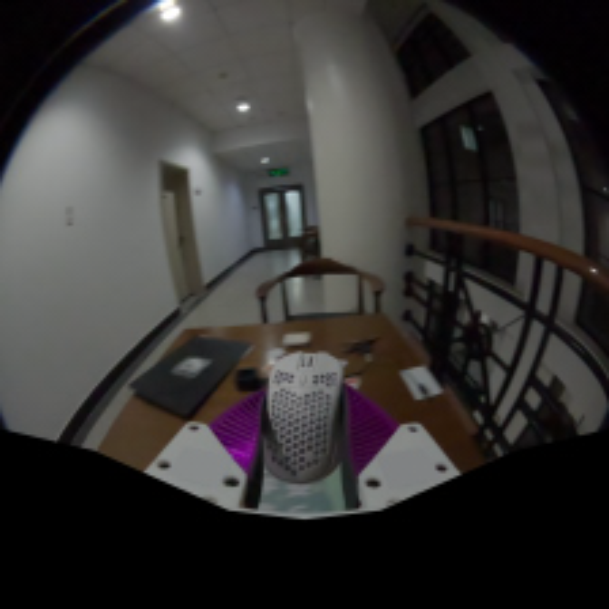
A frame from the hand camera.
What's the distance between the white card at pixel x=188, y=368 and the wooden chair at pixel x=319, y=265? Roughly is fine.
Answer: The real-world distance between the white card at pixel x=188, y=368 and the wooden chair at pixel x=319, y=265 is approximately 1067 millimeters.
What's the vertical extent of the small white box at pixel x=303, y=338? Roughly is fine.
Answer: In this pose, the height of the small white box at pixel x=303, y=338 is 17 millimeters.
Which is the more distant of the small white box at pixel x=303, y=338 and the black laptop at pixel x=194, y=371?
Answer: Of the small white box at pixel x=303, y=338 and the black laptop at pixel x=194, y=371, the more distant from the viewpoint is the small white box.
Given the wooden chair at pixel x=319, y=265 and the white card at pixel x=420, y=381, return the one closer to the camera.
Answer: The wooden chair at pixel x=319, y=265 and the white card at pixel x=420, y=381 differ in depth, and the closer of them is the white card.
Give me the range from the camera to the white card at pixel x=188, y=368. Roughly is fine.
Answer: The camera sees the white card at pixel x=188, y=368 at a depth of 545 millimeters.
